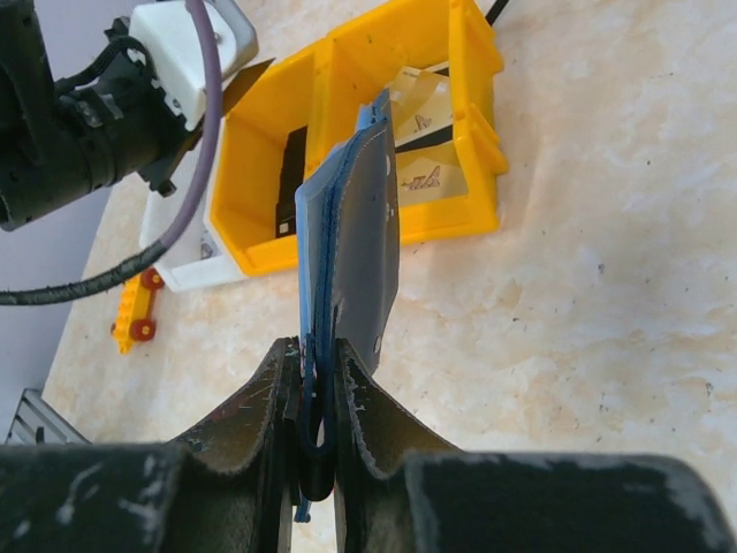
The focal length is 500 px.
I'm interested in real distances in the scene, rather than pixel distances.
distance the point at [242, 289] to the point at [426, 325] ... 0.220 metres
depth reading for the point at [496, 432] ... 0.322 metres
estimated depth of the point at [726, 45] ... 0.309 metres
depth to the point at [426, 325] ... 0.373 metres
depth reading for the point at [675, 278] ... 0.291 metres
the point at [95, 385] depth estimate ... 0.632 metres
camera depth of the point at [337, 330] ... 0.140 metres
